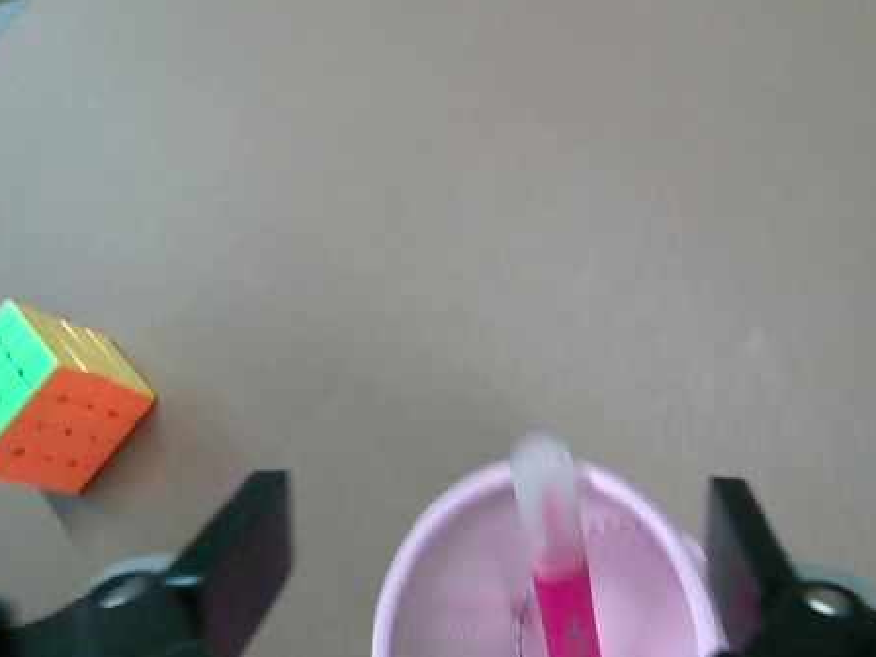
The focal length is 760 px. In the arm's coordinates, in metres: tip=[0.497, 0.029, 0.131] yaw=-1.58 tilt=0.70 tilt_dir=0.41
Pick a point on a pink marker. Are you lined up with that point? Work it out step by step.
Pink marker: pixel (562, 597)
Spot straight below the gripper: (555, 551)
Gap right in the picture: about -0.002 m
Gap up in the picture: about -0.009 m
Picture right, in the arm's axes = (cos(yaw), sin(yaw)) = (cos(-1.58), sin(-1.58)) = (-0.009, -1.000)
Picture up, in the arm's axes = (-sin(yaw), cos(yaw)) = (1.000, -0.009)
Move = gap right * picture right + gap up * picture up = -0.002 * (-0.009, -1.000) + (-0.009) * (1.000, -0.009) = (-0.009, 0.002) m
Goal = tip + move = (0.497, 0.029) + (-0.009, 0.002) = (0.488, 0.031) m
Distance to move = sqrt((-0.009)^2 + 0.002^2) = 0.009 m
Lined up (within 0.02 m)? 0.009 < 0.02, so yes
